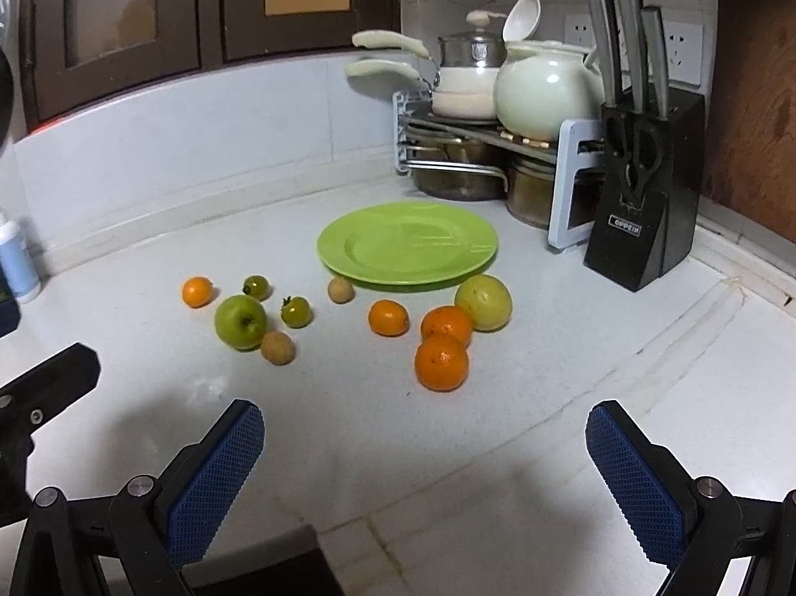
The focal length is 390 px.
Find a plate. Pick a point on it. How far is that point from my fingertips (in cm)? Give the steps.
Where the fingertips would meet: at (428, 393), depth ~ 12.9 cm
Plate: at (404, 242), depth ~ 50.1 cm
Forward = object depth - fingertip depth = 50.1 - 12.9 = 37.2 cm
Right of the fingertips ~ -2.8 cm
Down from the fingertips ~ -9.1 cm
Straight-line distance = sqrt(forward**2 + right**2 + down**2) = sqrt(37.2**2 + (-2.8)**2 + (-9.1)**2) = 38.4 cm
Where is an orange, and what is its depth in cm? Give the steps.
Pixel: (442, 360)
Edge pixels: (414, 363), (469, 363)
Size in the image = 469 - 414 = 55 px
Actual size ~ 4.0 cm
Distance = focal length * actual size / size in the image = 390 * 4.0 / 55 = 28.4 cm
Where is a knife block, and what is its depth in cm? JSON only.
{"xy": [644, 228], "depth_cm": 37.7}
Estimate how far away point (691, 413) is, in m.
0.255
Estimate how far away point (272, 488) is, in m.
0.218
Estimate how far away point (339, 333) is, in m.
0.355
